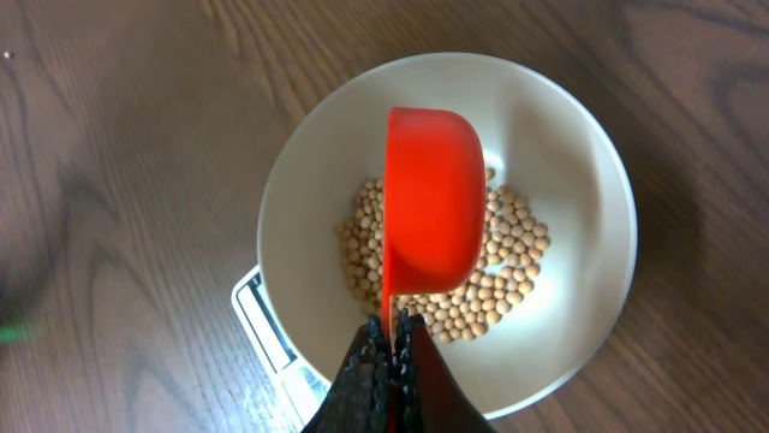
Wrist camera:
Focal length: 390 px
[request] Please, the length of the red scoop at [434, 206]?
[reply] Approximately 0.055 meters.
[request] How far off is the red scoop at [434, 206] from whoever took this picture?
[reply] The red scoop at [434, 206] sits about 0.101 meters away.
[request] Pick the nearer of the beans at [505, 271] and the bowl at [577, 156].
[reply] The bowl is closer.
